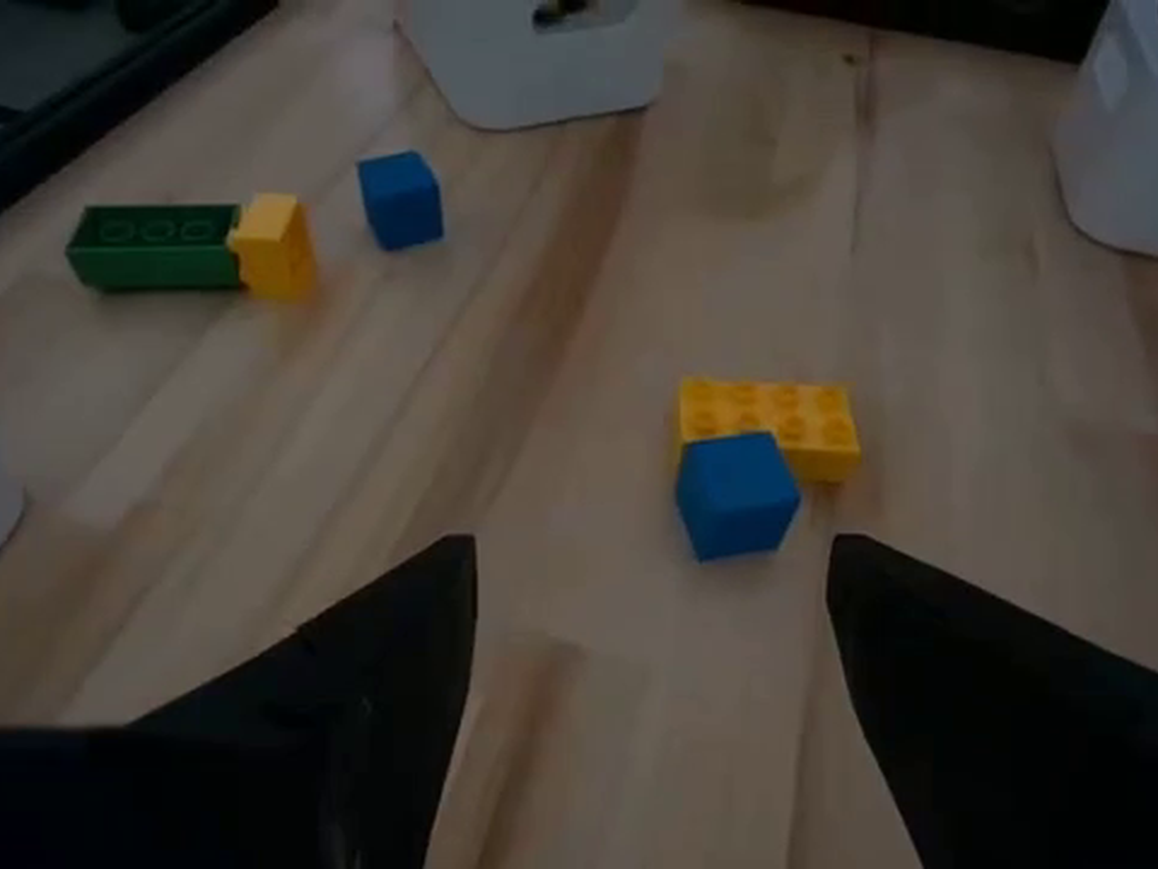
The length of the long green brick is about 6.1 centimeters.
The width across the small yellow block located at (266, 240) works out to 3.0 centimeters.
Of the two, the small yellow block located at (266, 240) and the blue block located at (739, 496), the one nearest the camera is the blue block.
